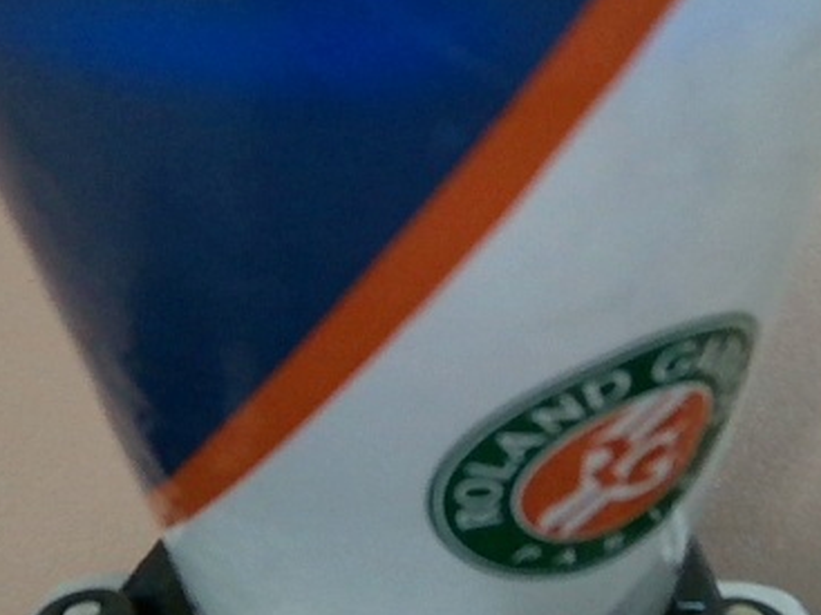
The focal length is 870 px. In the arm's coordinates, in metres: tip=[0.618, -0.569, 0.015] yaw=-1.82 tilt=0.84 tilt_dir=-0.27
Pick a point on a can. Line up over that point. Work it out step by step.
Can: at (401, 41)
Where the gripper would land: (442, 591)
Error right in the picture ≈ 0.003 m
Error up in the picture ≈ -0.018 m (measured in the arm's xy plane; from this camera angle, the point appears above the landing spot)
Picture right, in the arm's axes = (cos(yaw), sin(yaw)) = (cos(-1.82), sin(-1.82)) = (-0.247, -0.969)
Picture up, in the arm's axes = (-sin(yaw), cos(yaw)) = (0.969, -0.247)
Move = error right × picture right + error up × picture up = 0.003 × (-0.247, -0.969) + (-0.018) × (0.969, -0.247) = (-0.018, 0.002) m
New position = tip + move = (0.618, -0.569) + (-0.018, 0.002) = (0.600, -0.567) m
Distance to move = √((-0.018)² + 0.002²) = 0.018 m
Already lined up (within 0.02 m)? 0.018 < 0.02, so yes
